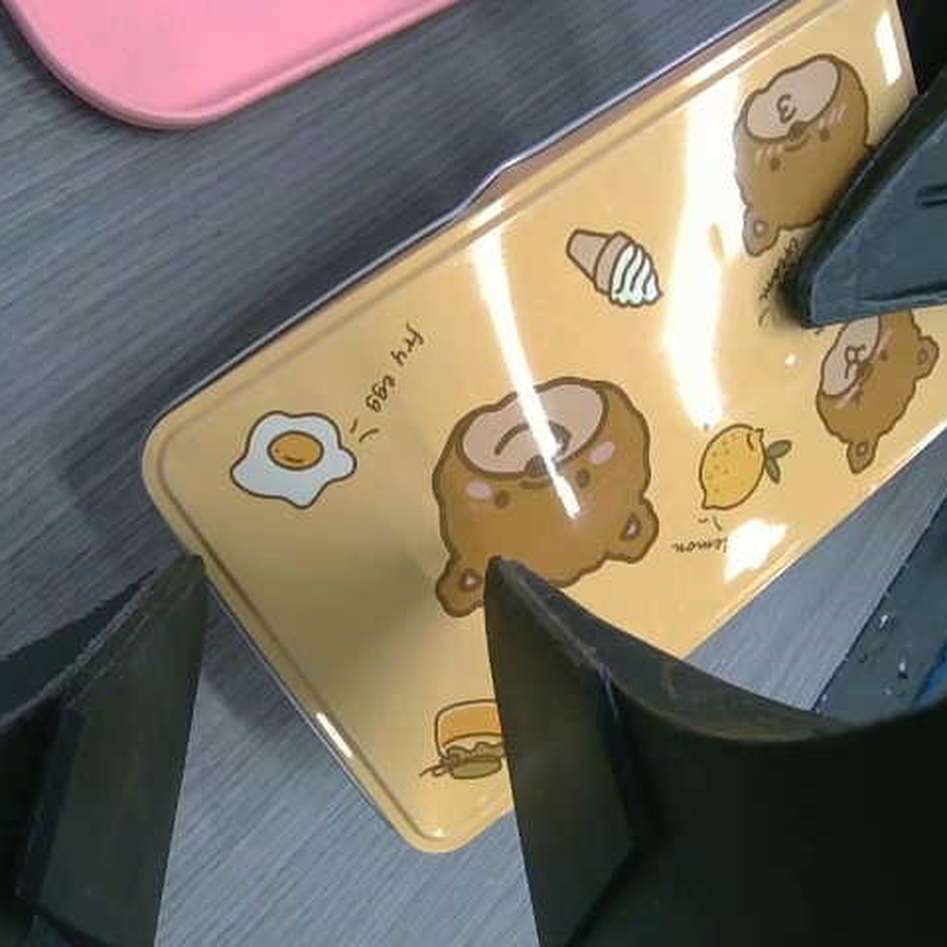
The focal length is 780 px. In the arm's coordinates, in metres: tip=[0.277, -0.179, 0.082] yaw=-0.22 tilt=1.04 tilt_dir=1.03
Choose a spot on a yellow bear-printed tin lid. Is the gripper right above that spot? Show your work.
Yellow bear-printed tin lid: at (577, 389)
Where the gripper would land: (322, 570)
Gap right in the image ≈ 0.048 m
Gap up in the image ≈ 0.037 m
Image right, in the arm's axes = (cos(yaw), sin(yaw)) = (cos(-0.22), sin(-0.22)) = (0.976, -0.218)
Image up, in the arm's axes = (-sin(yaw), cos(yaw)) = (0.218, 0.976)
Move = gap right · image right + gap up · image up = 0.048 · (0.976, -0.218) + 0.037 · (0.218, 0.976) = (0.055, 0.026) m
New position = tip + move = (0.277, -0.179) + (0.055, 0.026) = (0.332, -0.153) m
Distance to move = √(0.055² + 0.026²) = 0.061 m
Lined up (within 0.02 m)? 0.061 ≥ 0.02, so no
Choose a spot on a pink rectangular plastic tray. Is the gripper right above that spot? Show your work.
Pink rectangular plastic tray: at (168, 64)
Where the gripper would land: (322, 570)
Gap right in the image ≈ -0.021 m
Gap up in the image ≈ 0.131 m
Image right, in the arm's axes = (cos(yaw), sin(yaw)) = (cos(-0.22), sin(-0.22)) = (0.976, -0.218)
Image up, in the arm's axes = (-sin(yaw), cos(yaw)) = (0.218, 0.976)
Move = gap right · image right + gap up · image up = -0.021 · (0.976, -0.218) + 0.131 · (0.218, 0.976) = (0.008, 0.132) m
New position = tip + move = (0.277, -0.179) + (0.008, 0.132) = (0.285, -0.047) m
Distance to move = √(0.008² + 0.132²) = 0.132 m
Lined up (within 0.02 m)? 0.132 ≥ 0.02, so no
